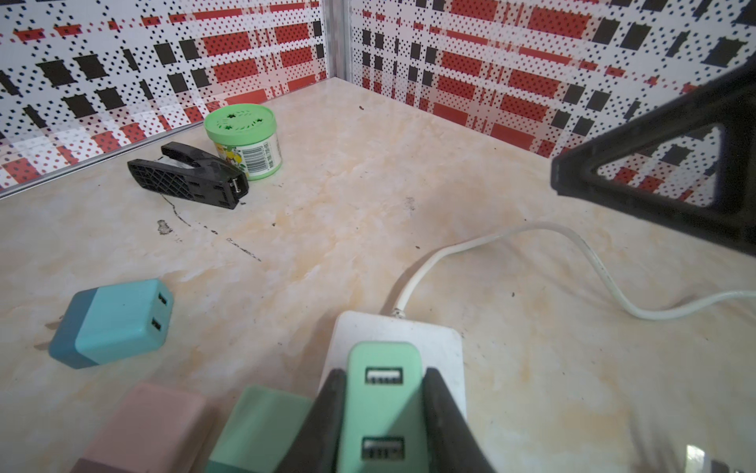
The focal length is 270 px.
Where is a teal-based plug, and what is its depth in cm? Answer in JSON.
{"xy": [114, 324], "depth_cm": 15.7}
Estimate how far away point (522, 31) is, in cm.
36.3
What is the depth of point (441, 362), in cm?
15.1
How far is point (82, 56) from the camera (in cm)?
30.1
